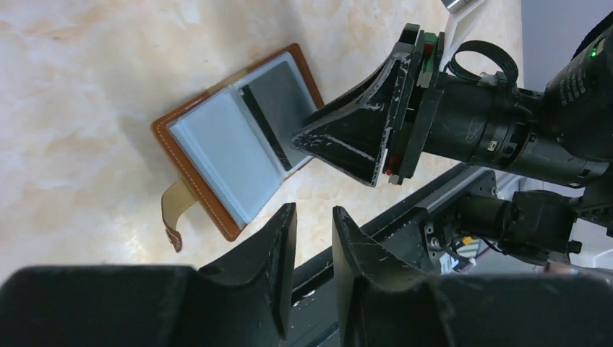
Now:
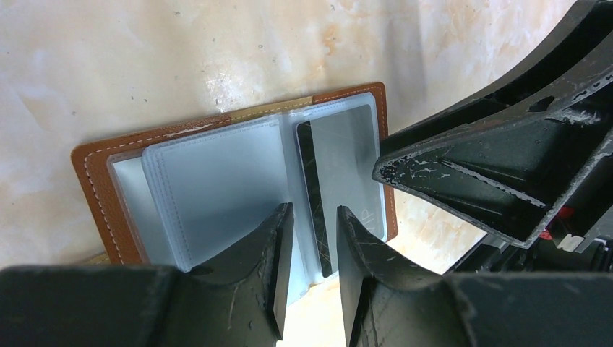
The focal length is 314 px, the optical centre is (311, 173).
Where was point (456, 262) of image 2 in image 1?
[381, 214]
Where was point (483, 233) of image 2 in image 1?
[407, 193]
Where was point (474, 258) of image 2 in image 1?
[402, 214]
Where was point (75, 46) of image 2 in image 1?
[106, 65]
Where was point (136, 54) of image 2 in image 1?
[136, 68]
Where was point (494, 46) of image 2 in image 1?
hidden
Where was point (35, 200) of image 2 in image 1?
[88, 141]
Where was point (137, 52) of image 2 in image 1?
[137, 67]
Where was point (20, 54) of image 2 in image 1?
[83, 71]
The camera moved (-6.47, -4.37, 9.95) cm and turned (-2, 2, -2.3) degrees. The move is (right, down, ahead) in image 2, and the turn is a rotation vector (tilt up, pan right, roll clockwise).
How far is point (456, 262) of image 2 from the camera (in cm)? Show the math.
In image 1: (381, 214)
Lens distortion: small
With the camera's turn undone = (381, 214) rotated by (2, -2, 2.3) degrees = (368, 205)
Disparity in x = 368 - 456 = -88 px
Pixels from centre = 368 - 311 = 57 px
Depth = (focal length × move right - pixels from centre × move ahead) / disparity = (314 × (-6.47) - 57 × 9.95) / (-88) = (-2031.58 - 567.15) / (-88) = -2598.73 / (-88) = 29.5 cm
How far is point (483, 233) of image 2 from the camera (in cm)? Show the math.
In image 1: (407, 193)
Lens distortion: small
With the camera's turn undone = (407, 193) rotated by (2, -2, 2.3) degrees = (394, 185)
Disparity in x = 394 - 483 = -89 px
Pixels from centre = 394 - 311 = 83 px
Depth = (focal length × move right - pixels from centre × move ahead) / disparity = (314 × (-6.47) - 83 × 9.95) / (-89) = (-2031.58 - 825.85) / (-89) = -2857.43 / (-89) = 32.1 cm
